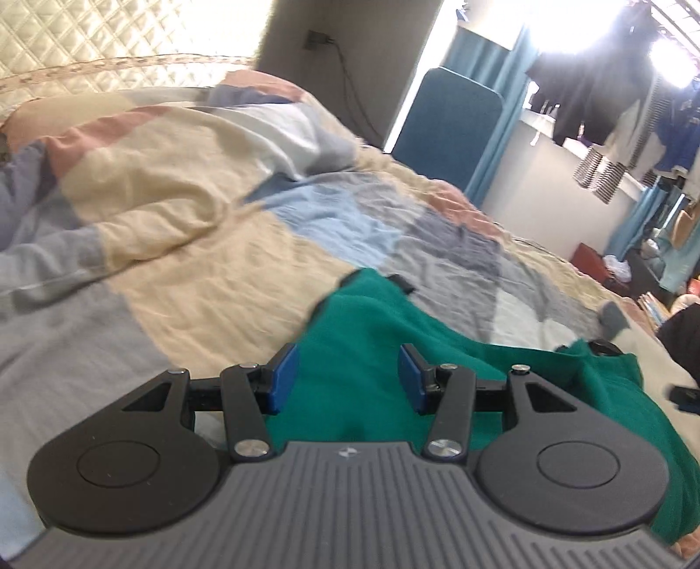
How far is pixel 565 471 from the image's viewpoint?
46 millimetres

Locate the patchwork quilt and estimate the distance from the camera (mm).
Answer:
[183, 227], 339 mm

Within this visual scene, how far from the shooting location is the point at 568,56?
41.92 inches

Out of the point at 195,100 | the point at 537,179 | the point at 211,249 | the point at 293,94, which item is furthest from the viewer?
the point at 537,179

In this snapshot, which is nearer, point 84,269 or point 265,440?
point 265,440

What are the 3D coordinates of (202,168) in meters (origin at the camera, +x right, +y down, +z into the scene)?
(-0.184, -0.137, 0.372)

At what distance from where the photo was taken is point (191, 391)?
8.8 cm

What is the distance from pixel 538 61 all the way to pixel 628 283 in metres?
1.58

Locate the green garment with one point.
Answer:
(363, 350)

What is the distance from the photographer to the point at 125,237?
0.28 meters

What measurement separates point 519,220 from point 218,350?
8.170 ft

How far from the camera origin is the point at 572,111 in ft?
3.45

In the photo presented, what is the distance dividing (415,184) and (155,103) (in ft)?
2.10

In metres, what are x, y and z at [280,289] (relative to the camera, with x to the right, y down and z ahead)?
(-0.075, 0.013, 0.358)

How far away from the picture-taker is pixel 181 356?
0.813 ft

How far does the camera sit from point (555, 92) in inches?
48.42

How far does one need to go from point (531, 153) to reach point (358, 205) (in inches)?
80.17

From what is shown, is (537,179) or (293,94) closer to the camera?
(293,94)

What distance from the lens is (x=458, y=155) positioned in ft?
4.27
